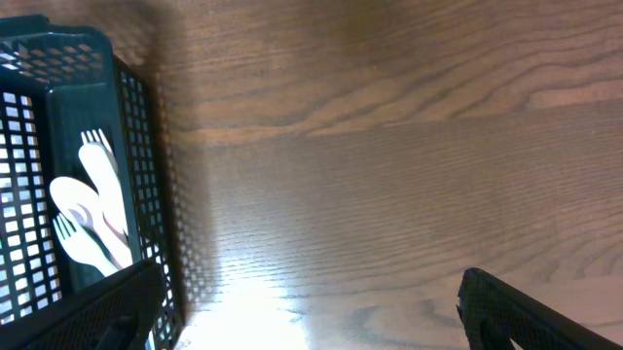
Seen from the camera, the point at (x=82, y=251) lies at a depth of 0.285 m.
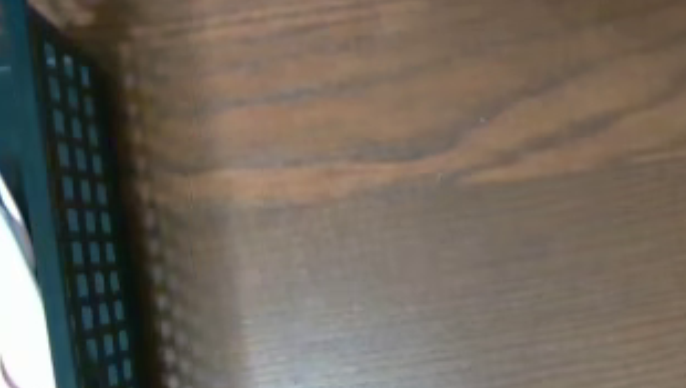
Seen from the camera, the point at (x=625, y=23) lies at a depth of 0.310 m.
